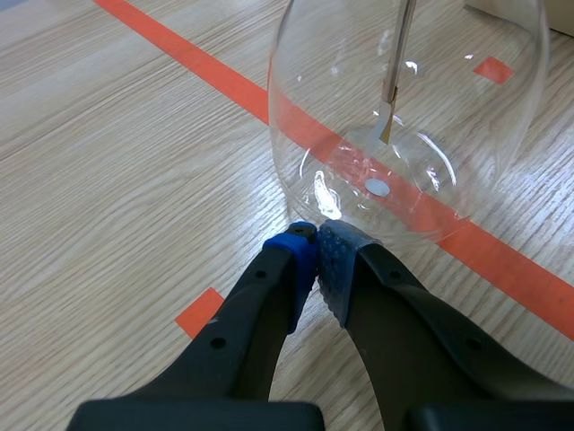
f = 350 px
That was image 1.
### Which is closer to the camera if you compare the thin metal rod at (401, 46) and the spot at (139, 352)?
the thin metal rod at (401, 46)

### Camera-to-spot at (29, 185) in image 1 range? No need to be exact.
0.20 m

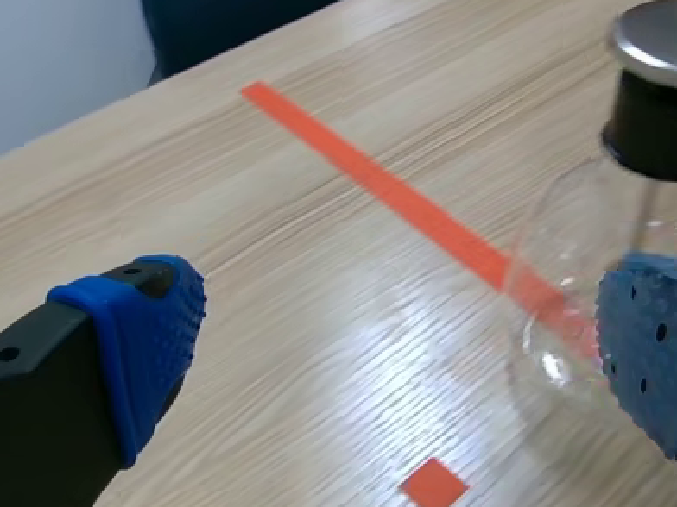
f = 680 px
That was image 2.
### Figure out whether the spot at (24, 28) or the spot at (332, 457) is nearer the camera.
the spot at (332, 457)

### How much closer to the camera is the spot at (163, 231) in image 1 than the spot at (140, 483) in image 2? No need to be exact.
0.12 m

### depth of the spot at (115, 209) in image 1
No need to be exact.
0.18 m

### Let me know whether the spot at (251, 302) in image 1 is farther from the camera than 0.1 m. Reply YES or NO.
NO

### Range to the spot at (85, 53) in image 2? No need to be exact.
1.52 m

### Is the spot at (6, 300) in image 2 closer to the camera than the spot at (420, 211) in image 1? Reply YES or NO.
NO

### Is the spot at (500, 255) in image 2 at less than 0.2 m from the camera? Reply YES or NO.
NO

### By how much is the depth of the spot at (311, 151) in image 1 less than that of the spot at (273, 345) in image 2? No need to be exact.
0.14 m

